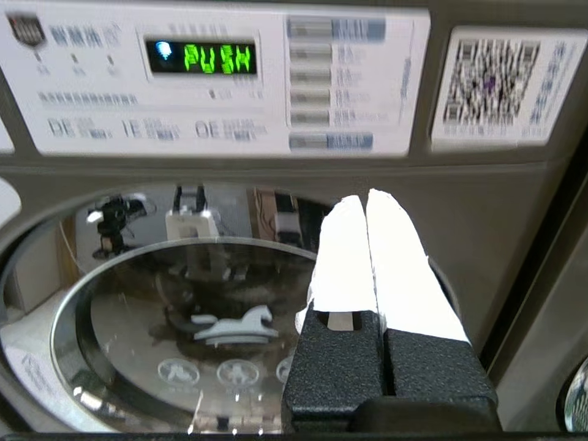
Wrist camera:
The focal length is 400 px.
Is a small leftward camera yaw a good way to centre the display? Yes
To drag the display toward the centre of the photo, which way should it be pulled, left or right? Right
